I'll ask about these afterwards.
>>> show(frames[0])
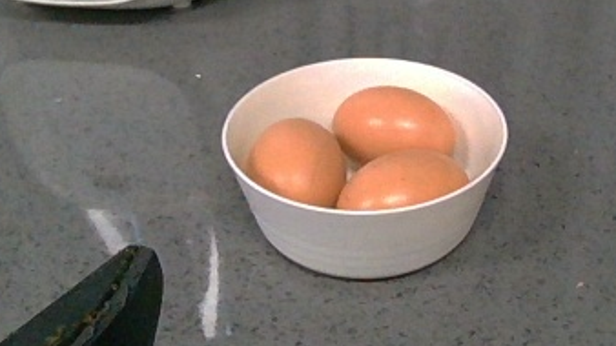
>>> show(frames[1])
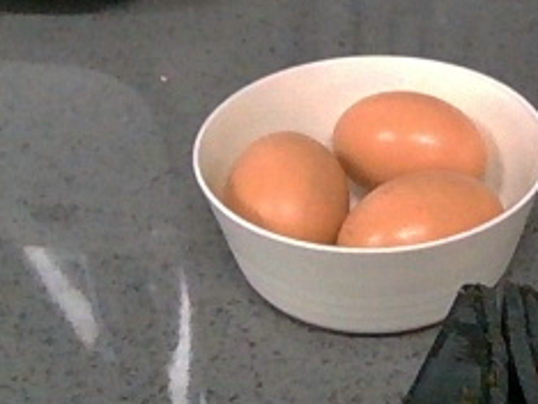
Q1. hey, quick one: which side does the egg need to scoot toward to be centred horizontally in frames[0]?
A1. Left.

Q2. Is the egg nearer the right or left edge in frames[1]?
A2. Right.

